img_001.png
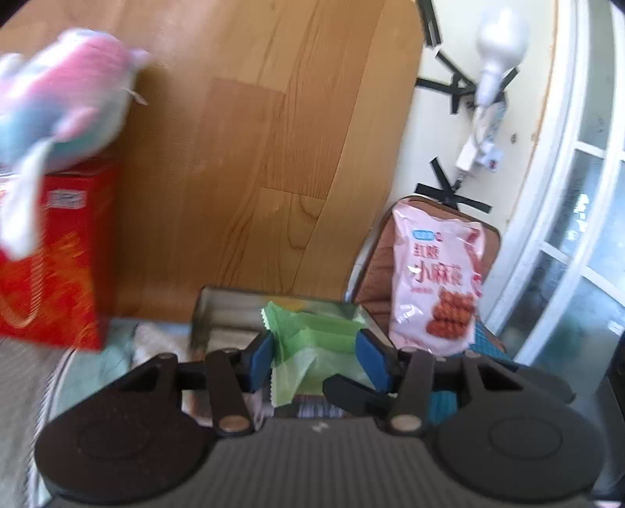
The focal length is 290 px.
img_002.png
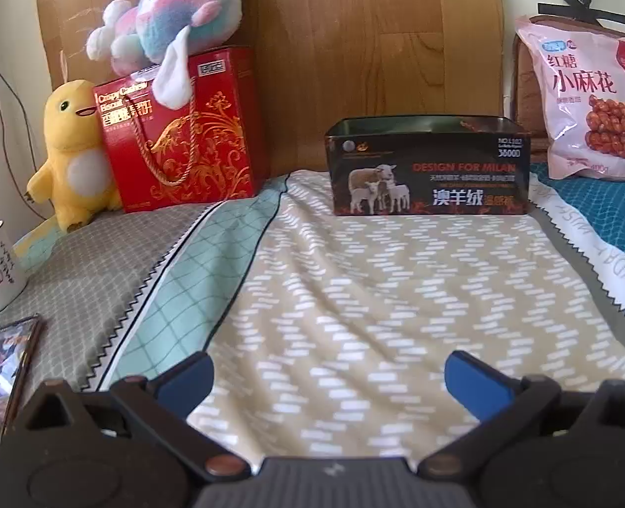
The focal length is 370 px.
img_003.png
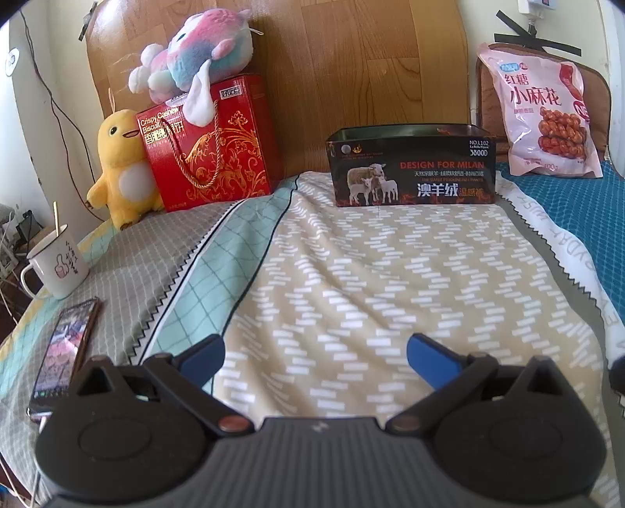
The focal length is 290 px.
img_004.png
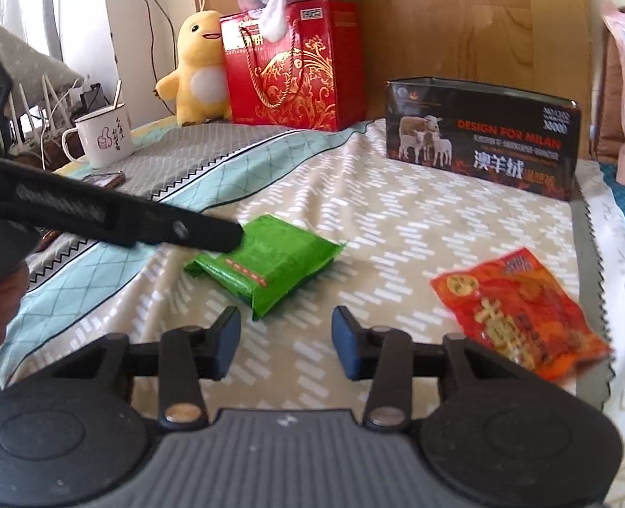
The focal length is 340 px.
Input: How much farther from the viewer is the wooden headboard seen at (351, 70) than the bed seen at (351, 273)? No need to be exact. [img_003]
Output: Approximately 159 millimetres
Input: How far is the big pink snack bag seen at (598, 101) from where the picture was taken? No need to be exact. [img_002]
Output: Approximately 343 millimetres
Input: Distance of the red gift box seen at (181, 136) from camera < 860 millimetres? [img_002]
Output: Yes
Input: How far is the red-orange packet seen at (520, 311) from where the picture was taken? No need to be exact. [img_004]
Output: Approximately 144 millimetres
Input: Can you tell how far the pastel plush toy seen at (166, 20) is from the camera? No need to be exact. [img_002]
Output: Approximately 332 millimetres
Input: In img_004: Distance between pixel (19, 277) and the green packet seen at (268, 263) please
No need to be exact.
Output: Approximately 134 millimetres
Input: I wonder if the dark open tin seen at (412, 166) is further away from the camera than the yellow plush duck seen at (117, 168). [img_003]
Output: No
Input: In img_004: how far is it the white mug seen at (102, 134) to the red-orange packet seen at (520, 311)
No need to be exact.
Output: Approximately 547 millimetres
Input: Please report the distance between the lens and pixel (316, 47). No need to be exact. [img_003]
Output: Approximately 385 millimetres
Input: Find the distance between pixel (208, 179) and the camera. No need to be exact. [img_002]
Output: Approximately 470 millimetres
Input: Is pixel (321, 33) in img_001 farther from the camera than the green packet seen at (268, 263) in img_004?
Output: Yes
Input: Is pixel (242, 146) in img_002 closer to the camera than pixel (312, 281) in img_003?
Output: No
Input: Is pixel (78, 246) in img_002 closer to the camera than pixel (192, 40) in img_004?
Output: Yes
